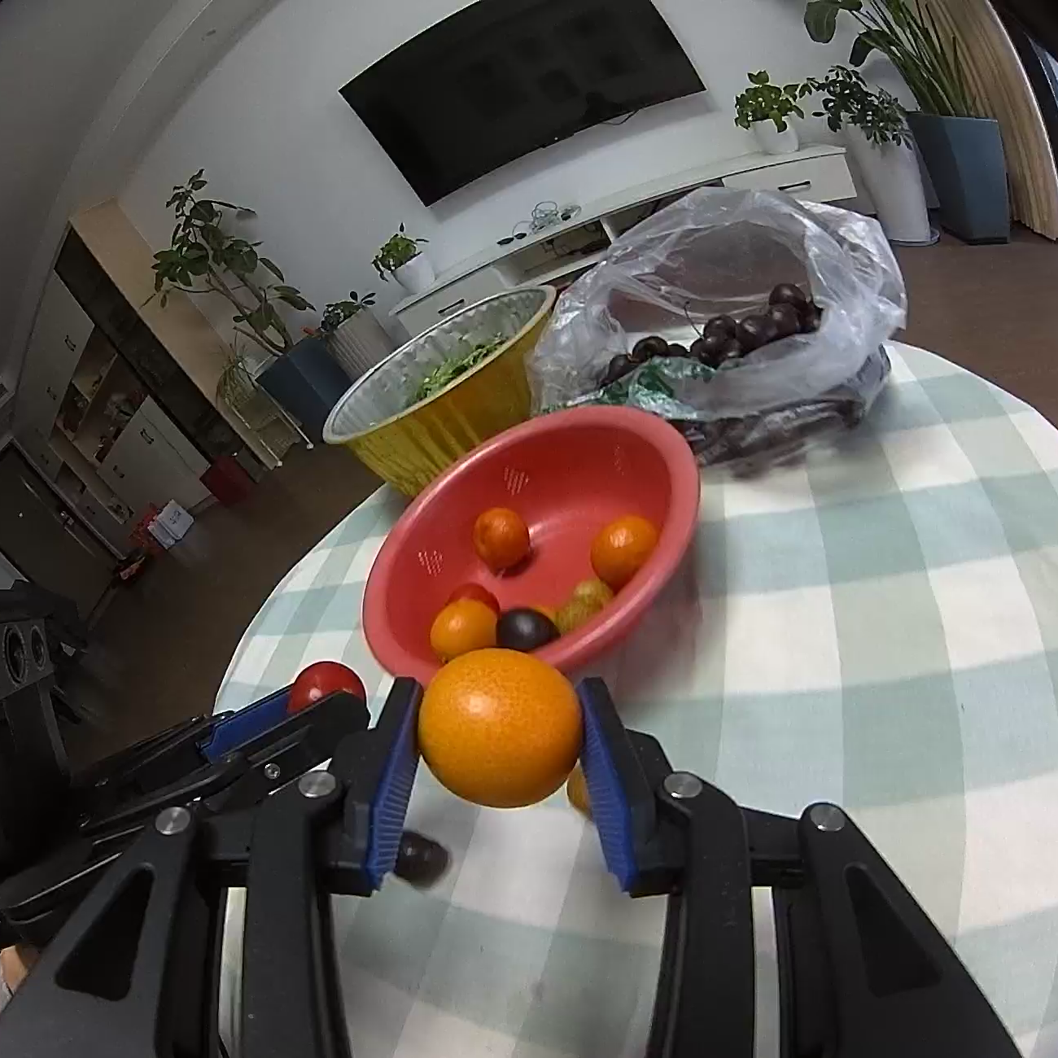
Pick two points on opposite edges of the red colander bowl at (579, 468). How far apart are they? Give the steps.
Real size ≈ 18.6 cm
Edge pixels: (378, 660), (688, 448)
Size in the image = √((688 − 378)² + (660 − 448)²) = 376 px
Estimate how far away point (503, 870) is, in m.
0.193
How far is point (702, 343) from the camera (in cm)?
32.0
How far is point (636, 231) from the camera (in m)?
0.284
